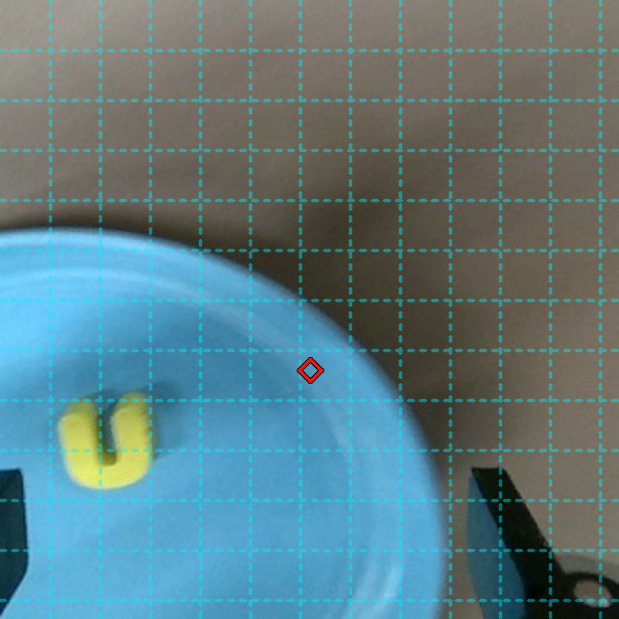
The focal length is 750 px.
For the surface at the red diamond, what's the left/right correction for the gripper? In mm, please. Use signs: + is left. -14
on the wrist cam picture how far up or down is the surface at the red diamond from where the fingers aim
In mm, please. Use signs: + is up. +15
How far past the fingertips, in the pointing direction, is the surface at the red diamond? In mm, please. 35
